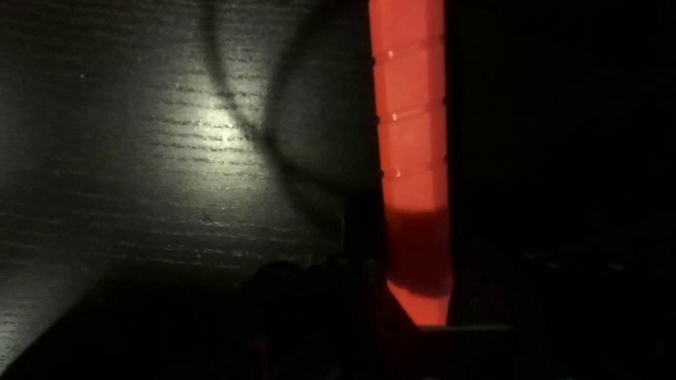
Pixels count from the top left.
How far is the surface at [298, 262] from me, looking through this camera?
18.1 cm
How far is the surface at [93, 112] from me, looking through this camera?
17.0 cm
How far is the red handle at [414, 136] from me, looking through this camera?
13.1 cm
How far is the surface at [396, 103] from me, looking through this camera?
12.9 cm
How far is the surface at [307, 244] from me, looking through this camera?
17.8 cm
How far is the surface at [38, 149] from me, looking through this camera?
17.9 cm
